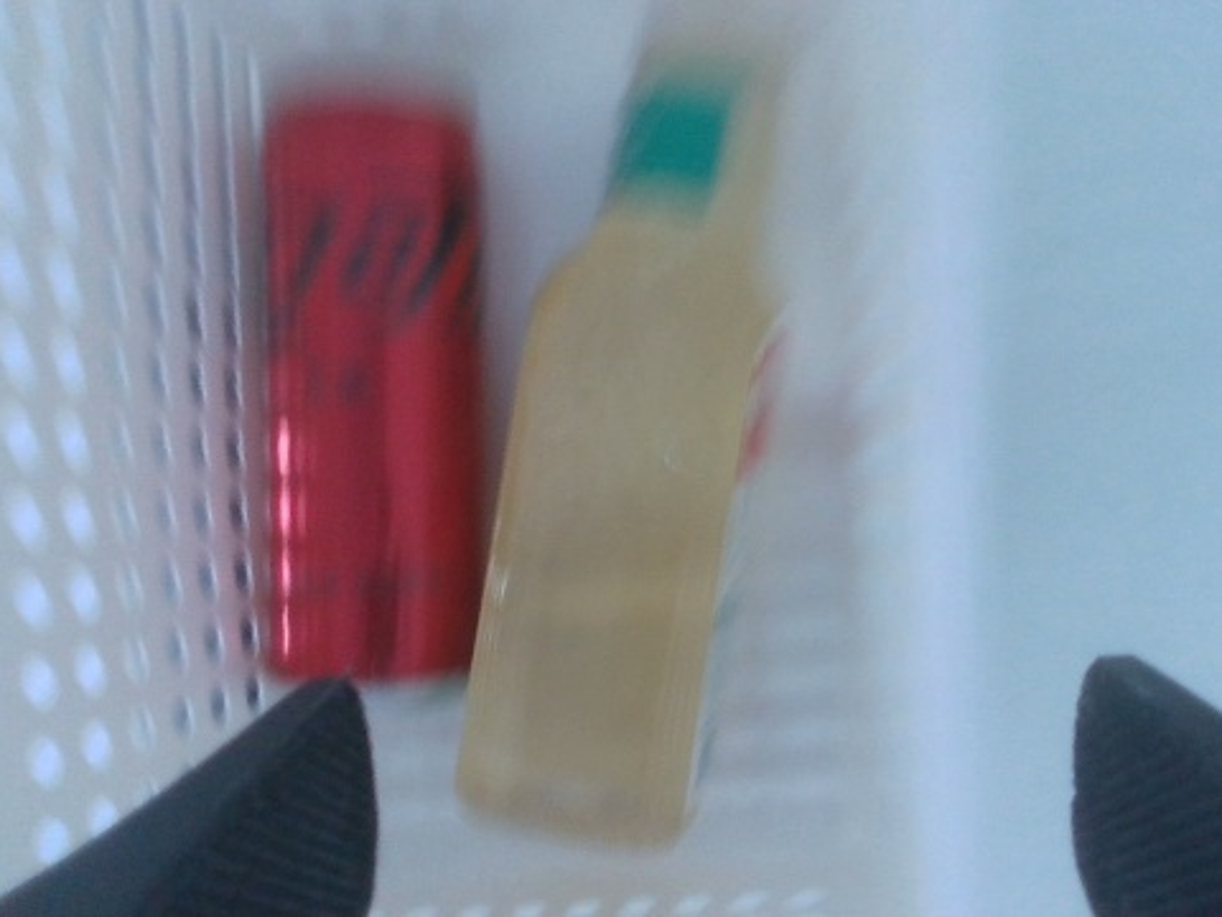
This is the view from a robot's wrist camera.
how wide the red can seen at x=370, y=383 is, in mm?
46 mm
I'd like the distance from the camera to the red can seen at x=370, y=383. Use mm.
252 mm
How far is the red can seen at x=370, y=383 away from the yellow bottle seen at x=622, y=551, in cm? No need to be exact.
7 cm
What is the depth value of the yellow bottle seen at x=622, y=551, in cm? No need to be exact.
23 cm
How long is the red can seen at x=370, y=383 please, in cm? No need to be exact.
13 cm
